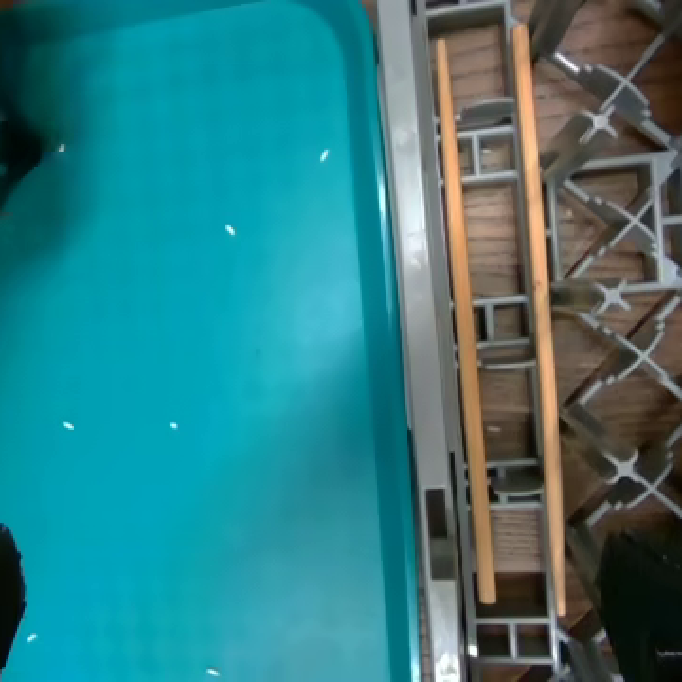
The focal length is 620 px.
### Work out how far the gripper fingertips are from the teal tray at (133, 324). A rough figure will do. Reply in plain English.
roughly 24 centimeters

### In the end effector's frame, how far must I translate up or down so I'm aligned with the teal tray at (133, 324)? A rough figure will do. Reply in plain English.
You'd move 5 centimeters down.

